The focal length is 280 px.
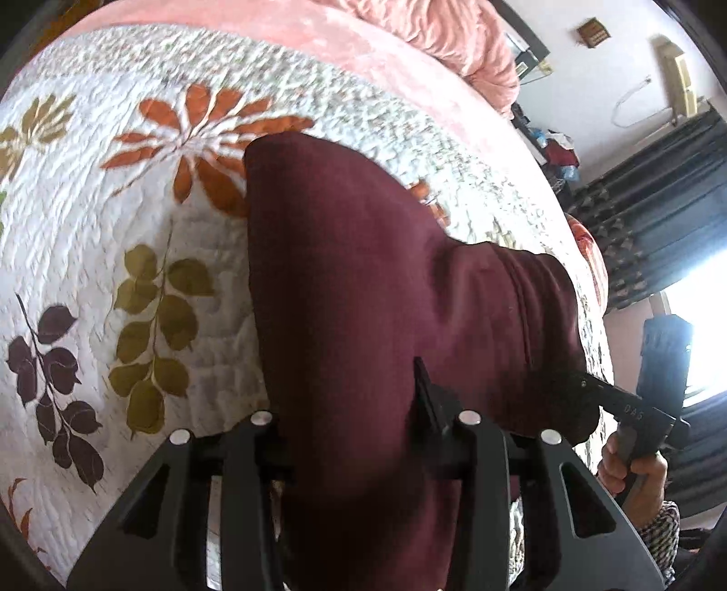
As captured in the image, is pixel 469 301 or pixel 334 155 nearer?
pixel 334 155

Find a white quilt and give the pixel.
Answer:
(114, 227)

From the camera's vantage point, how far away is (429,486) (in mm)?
88

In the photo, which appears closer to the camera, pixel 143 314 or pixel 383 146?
pixel 143 314

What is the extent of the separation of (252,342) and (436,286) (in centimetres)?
11.2

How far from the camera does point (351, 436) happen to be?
0.270 feet

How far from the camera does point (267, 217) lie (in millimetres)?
115

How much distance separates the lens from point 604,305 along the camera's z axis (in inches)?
45.15

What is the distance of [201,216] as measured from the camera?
0.14 metres

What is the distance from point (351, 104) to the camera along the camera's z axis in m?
0.27

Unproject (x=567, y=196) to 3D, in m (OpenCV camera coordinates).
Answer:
(2.030, -1.038, 2.133)

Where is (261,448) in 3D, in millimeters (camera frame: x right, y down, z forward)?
(-32, 45, 73)

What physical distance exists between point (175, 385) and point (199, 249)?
7.4 cm

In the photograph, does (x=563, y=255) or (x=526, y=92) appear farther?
(x=526, y=92)

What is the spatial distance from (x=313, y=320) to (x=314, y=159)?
0.08 m

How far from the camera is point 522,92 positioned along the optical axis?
134.0cm

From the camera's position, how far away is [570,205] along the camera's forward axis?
2.15m

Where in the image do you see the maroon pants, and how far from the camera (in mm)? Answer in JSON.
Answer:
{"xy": [364, 282], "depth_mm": 110}
